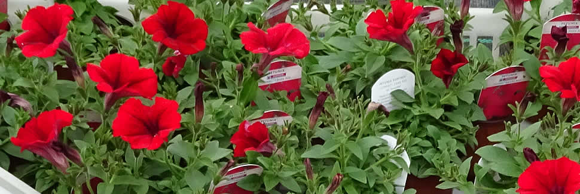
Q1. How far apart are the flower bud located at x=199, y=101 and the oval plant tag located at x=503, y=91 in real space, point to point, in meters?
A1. 0.390

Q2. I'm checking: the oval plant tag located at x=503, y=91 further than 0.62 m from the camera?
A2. Yes.

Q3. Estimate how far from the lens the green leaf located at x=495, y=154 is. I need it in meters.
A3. 1.173

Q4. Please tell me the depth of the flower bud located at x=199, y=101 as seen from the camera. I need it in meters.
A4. 1.098

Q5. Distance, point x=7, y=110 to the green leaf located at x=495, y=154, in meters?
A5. 0.512

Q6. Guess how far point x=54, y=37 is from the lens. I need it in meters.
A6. 1.138

